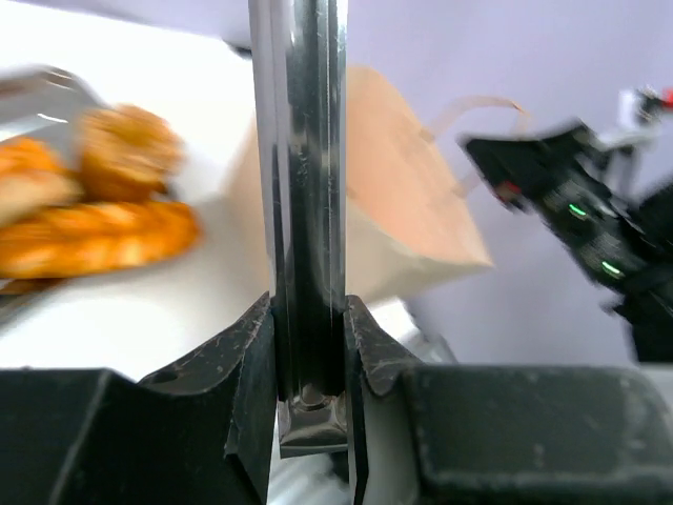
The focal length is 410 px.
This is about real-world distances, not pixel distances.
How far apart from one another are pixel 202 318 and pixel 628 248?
0.49 metres

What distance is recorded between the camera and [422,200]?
48.0 centimetres

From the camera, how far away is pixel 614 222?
360 millimetres

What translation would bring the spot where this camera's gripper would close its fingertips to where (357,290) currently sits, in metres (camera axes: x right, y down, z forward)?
(0.037, 0.021, 0.306)

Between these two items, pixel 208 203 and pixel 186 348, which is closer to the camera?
pixel 186 348

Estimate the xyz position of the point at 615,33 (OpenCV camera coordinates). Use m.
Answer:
(0.407, -0.316, 0.579)

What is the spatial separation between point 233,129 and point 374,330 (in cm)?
70.9

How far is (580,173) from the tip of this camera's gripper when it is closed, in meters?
0.34

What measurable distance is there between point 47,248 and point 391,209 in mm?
378

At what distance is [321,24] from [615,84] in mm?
683

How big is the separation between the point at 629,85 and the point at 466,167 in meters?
0.26

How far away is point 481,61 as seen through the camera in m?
0.70

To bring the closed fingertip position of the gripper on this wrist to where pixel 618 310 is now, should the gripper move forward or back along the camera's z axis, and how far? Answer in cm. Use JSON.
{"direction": "forward", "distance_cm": 21.2}

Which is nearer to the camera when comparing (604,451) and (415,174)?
(604,451)

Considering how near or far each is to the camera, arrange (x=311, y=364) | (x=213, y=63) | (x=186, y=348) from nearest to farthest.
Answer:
1. (x=311, y=364)
2. (x=186, y=348)
3. (x=213, y=63)

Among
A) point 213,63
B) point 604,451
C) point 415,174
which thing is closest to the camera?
point 604,451

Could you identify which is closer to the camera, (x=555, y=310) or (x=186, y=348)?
(x=186, y=348)

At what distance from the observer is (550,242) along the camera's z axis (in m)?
0.70

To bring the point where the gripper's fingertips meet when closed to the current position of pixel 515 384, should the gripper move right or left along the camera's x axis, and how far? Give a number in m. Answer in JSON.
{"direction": "right", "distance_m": 0.020}

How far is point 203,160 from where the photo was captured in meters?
0.67

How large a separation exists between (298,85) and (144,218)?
1.555 ft

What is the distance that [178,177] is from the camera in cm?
62.6

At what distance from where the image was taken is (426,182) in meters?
0.48

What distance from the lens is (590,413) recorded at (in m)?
0.03

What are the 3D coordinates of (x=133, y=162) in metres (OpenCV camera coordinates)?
(-0.232, -0.111, 0.487)

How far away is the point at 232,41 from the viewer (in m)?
0.85

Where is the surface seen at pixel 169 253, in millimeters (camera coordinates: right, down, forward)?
(-198, -4, 515)
